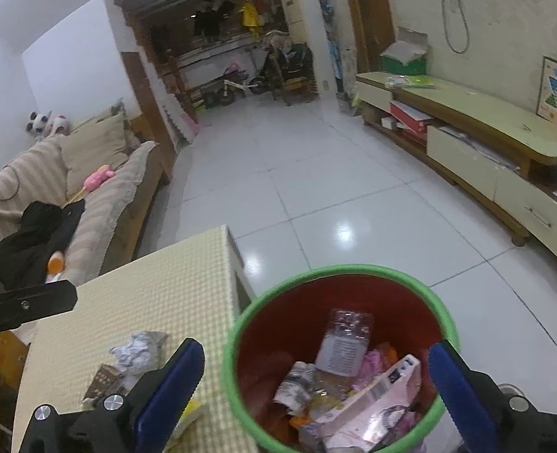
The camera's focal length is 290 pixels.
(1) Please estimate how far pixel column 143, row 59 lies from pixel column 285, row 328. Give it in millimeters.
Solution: About 2825 mm.
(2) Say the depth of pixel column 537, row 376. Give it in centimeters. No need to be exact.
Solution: About 46 cm.
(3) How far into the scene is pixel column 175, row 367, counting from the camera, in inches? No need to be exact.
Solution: About 3 in.
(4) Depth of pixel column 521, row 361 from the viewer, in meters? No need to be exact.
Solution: About 0.52 m.
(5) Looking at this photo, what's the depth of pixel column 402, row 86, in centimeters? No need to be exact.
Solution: About 131 cm.
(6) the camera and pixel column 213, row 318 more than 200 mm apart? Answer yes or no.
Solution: Yes.
